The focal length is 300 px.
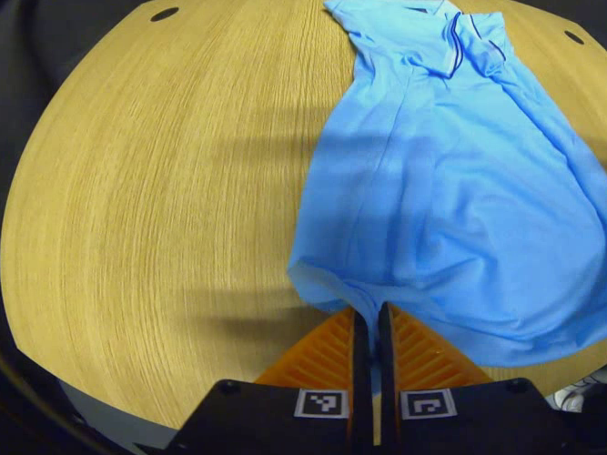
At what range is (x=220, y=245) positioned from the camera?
0.668 ft

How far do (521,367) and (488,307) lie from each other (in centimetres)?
6.5

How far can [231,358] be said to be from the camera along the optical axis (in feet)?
0.587

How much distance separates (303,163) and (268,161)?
2.8 centimetres

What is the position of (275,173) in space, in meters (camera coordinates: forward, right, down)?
(0.217, -0.022, -0.046)

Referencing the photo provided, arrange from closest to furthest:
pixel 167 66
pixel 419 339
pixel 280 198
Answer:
1. pixel 419 339
2. pixel 280 198
3. pixel 167 66

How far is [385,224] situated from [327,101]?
0.139 meters

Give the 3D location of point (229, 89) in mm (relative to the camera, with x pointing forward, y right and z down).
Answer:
(255, -81, -150)

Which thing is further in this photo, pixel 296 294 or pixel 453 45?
pixel 453 45

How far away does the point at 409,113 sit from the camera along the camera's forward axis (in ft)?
0.717

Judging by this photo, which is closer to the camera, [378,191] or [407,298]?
[407,298]

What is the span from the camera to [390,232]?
188 millimetres

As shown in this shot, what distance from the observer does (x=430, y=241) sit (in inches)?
7.07

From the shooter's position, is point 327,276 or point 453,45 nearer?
point 327,276

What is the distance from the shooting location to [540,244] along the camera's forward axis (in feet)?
0.552

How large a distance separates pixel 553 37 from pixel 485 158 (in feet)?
1.441

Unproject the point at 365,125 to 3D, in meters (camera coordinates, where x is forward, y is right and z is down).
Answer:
(0.219, 0.048, -0.094)

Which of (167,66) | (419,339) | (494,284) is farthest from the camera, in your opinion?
(167,66)

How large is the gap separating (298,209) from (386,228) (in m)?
0.063

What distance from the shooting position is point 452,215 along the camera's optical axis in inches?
7.28

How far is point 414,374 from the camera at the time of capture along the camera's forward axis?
0.088 m

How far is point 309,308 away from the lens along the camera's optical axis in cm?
18.4

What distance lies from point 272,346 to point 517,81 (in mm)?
375
